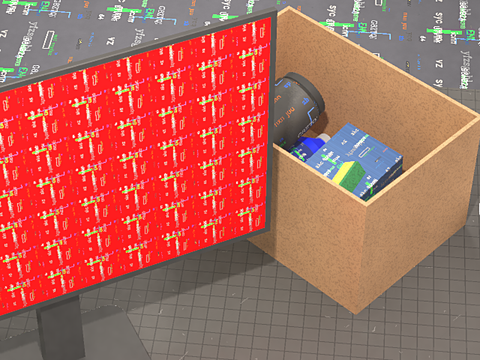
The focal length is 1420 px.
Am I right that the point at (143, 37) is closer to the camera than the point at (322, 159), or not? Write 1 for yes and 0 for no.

0

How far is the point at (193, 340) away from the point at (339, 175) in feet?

1.1 ft

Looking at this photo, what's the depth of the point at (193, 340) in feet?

6.6 ft

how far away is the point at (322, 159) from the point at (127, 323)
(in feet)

1.2 ft

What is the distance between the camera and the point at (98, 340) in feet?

6.6 ft

